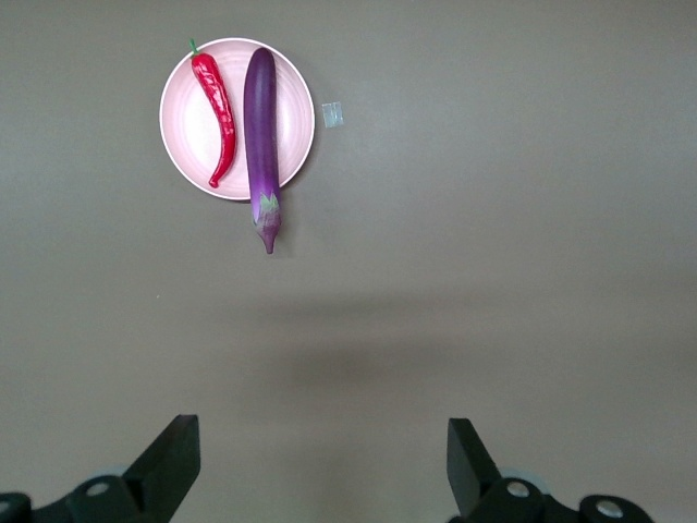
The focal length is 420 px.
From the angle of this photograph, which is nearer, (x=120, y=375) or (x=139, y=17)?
(x=139, y=17)

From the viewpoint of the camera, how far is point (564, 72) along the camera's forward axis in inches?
21.04

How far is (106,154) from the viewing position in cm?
56.8

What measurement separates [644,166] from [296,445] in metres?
0.61

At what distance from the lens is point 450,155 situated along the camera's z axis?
55.5cm

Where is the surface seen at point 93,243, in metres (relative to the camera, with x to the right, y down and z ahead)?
(-0.363, -0.032, 0.587)

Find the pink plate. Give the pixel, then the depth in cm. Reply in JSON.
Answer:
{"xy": [186, 131], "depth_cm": 55.3}

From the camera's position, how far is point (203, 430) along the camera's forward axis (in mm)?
622

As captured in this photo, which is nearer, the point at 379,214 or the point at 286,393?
the point at 379,214

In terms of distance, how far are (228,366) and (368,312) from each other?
218 millimetres

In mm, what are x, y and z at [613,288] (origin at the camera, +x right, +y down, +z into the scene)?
(358, 30, 573)

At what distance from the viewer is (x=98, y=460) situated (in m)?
0.64

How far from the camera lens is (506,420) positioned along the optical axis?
1.985 ft

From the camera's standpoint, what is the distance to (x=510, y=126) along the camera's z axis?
54.7 centimetres

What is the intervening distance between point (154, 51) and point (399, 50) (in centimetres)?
32.0

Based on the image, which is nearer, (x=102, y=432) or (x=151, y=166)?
(x=151, y=166)

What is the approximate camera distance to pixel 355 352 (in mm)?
598

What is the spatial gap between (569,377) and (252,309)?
0.46 metres
